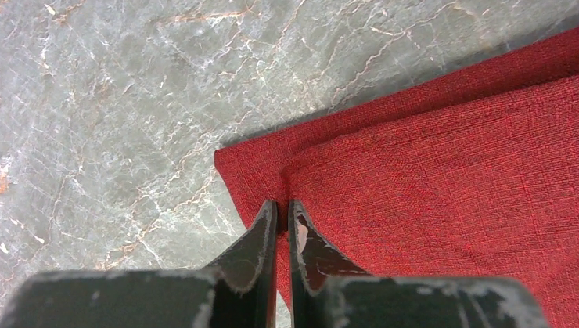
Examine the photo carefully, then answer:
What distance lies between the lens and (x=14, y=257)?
0.28 m

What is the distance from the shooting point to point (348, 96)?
0.16 m

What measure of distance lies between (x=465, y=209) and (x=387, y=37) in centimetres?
8.9

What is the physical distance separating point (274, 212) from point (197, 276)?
3.61 inches

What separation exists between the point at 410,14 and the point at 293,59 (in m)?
0.06

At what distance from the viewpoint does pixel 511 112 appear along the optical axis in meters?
0.14

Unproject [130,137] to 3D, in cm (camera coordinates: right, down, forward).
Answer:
(-9.7, -1.6, 20.4)

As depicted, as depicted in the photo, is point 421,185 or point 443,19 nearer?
point 443,19

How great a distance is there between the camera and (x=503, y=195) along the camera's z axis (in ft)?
0.51

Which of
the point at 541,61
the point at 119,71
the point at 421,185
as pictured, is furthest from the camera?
the point at 119,71

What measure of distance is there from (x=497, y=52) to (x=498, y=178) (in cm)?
5.5

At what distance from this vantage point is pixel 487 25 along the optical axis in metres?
0.14

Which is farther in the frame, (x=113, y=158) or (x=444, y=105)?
(x=113, y=158)

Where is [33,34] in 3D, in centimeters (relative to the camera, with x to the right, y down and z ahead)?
(-14.8, -7.5, 19.3)

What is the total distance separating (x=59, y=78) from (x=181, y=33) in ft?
0.29

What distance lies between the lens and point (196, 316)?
31 millimetres

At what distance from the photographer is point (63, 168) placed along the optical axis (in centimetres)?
22.8

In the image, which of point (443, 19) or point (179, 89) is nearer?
point (443, 19)

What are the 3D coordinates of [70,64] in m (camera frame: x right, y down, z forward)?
(-0.127, -0.058, 0.194)

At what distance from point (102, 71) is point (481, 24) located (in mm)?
193

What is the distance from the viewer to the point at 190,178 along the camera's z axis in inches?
8.07

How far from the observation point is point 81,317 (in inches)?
1.22

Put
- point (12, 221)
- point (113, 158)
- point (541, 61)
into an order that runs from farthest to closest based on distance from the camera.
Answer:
point (12, 221)
point (113, 158)
point (541, 61)
